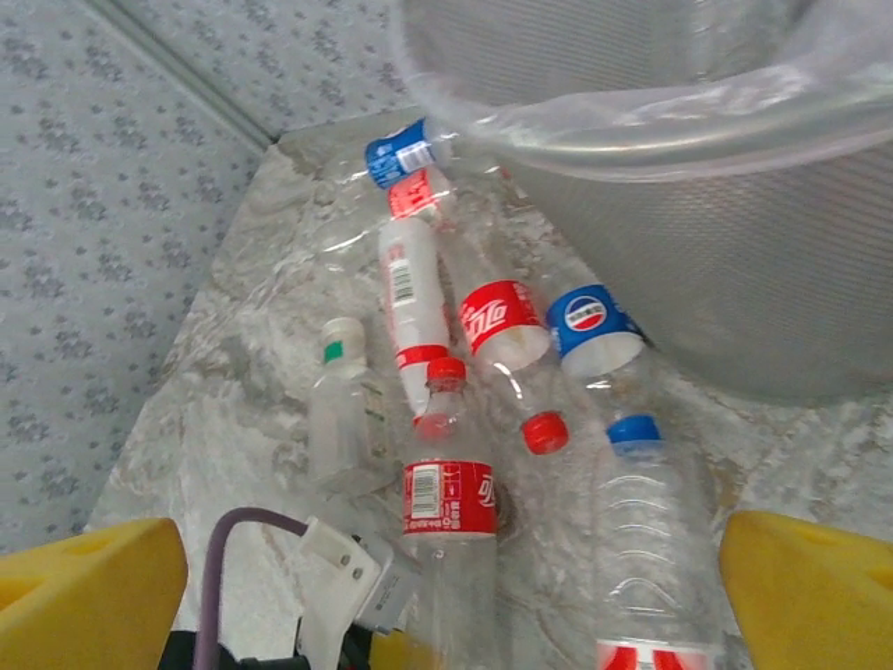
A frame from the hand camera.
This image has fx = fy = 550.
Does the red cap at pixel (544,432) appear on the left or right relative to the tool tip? right
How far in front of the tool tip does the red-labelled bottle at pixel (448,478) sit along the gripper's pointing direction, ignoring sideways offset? 22.4 centimetres
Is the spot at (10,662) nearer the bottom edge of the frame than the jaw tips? yes
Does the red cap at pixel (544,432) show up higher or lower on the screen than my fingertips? higher
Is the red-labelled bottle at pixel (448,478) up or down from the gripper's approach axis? down
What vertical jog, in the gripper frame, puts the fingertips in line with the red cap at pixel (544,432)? 14.7 centimetres down
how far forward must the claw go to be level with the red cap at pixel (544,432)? 24.1 centimetres
